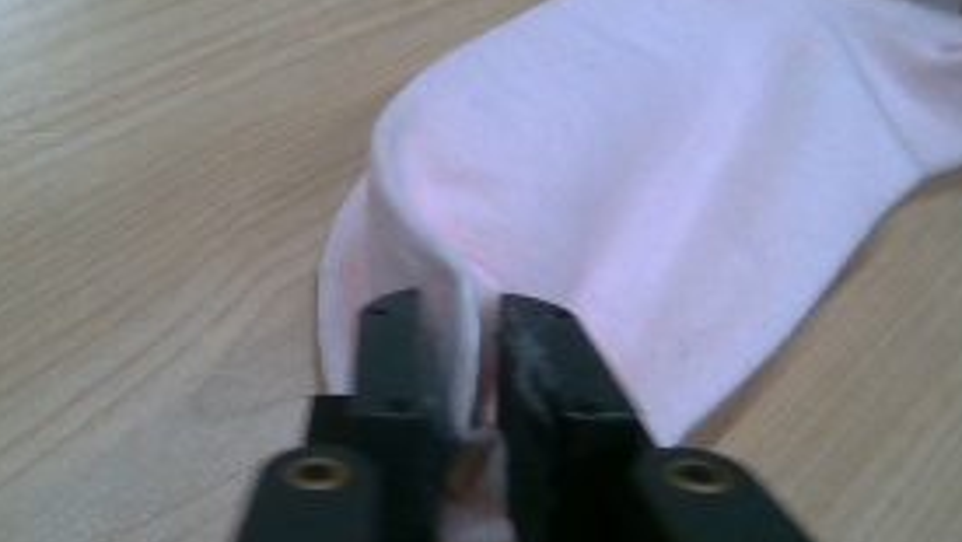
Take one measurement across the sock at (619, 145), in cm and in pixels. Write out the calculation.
Physical size ≈ 7.7 cm
Edge pixels: (511, 22), (786, 334)
Size in pixels = √((786 − 511)² + (334 − 22)²) = 416 px
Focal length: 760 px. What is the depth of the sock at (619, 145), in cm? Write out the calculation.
Depth = focal length × physical size / size in pixels = 760 × 7.7 / 416 = 14.1 cm
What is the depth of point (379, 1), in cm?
16.0
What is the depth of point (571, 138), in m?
0.128
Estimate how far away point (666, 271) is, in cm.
12.4
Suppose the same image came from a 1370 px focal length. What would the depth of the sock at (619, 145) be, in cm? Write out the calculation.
Depth = focal length × physical size / size in pixels = 1370 × 7.7 / 416 = 25.4 cm
